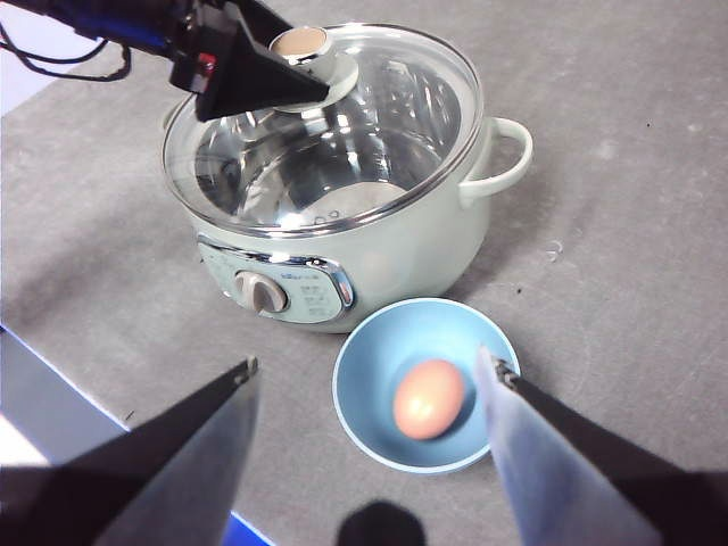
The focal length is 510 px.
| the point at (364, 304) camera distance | 366 mm |
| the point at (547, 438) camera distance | 94 mm |
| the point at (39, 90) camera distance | 769 mm |
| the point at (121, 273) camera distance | 507 mm |
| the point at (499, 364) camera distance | 127 mm |
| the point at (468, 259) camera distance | 402 mm |
